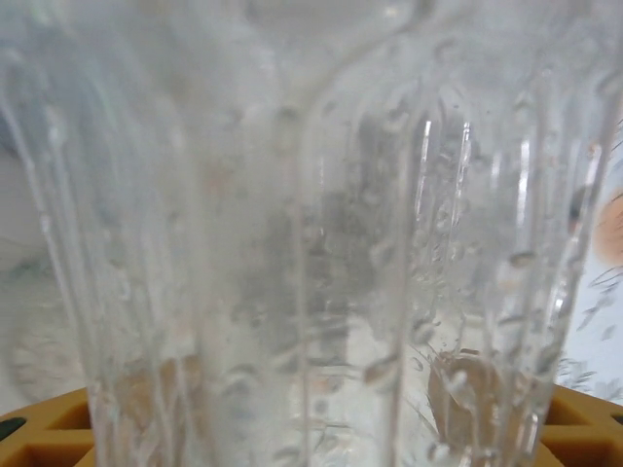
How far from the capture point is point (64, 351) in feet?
0.556

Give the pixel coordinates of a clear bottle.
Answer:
(311, 243)

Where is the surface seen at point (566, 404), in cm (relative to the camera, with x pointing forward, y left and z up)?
(6.7, -4.6, -3.0)

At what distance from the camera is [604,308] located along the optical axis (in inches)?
5.87

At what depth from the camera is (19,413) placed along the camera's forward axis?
0.219 ft

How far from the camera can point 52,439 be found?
2.32 inches

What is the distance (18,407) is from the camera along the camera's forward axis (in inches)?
6.81

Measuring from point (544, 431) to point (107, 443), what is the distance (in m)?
0.067

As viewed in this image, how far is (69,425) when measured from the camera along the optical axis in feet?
0.222

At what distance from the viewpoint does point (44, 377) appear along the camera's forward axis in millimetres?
172

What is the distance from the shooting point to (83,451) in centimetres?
5.7

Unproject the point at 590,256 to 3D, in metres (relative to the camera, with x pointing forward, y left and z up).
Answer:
(0.147, -0.110, -0.009)
